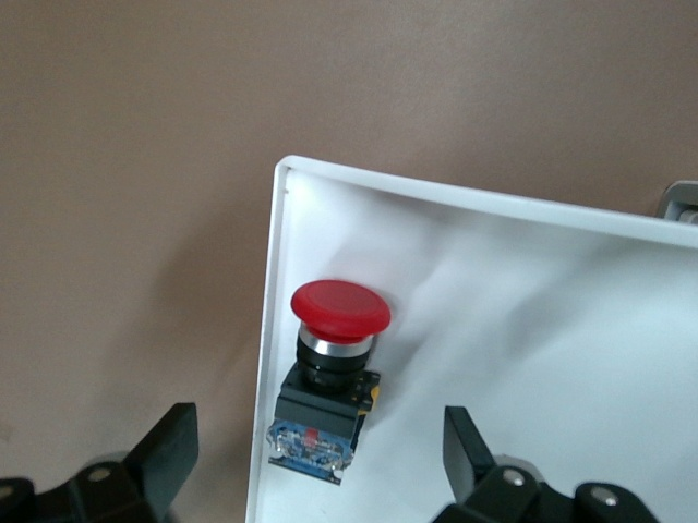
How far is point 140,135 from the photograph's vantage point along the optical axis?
32.9 centimetres

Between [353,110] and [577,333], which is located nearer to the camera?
[577,333]

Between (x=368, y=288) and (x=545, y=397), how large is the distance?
89 millimetres

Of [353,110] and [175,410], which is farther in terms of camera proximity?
[353,110]

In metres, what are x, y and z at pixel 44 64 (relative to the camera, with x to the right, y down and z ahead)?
(-0.241, -0.156, 0.328)

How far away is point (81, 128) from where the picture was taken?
337mm

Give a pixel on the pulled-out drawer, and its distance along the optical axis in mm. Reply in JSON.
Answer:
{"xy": [545, 263], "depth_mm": 160}

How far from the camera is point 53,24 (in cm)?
31.7

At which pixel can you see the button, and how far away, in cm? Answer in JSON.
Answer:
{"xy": [333, 365], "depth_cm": 16.8}

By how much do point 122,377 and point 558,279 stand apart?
39.3 centimetres

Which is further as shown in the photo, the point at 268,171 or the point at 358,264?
the point at 268,171

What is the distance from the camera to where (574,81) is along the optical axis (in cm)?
26.7

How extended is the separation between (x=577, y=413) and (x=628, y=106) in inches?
8.01

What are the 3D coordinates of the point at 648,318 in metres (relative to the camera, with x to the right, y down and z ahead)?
(0.111, 0.021, 0.156)

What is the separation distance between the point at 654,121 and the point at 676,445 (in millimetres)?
201

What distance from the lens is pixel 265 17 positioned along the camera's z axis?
29.0 cm

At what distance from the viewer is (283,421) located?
17.6 centimetres

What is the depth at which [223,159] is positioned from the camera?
322mm

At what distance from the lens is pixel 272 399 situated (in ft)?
0.700
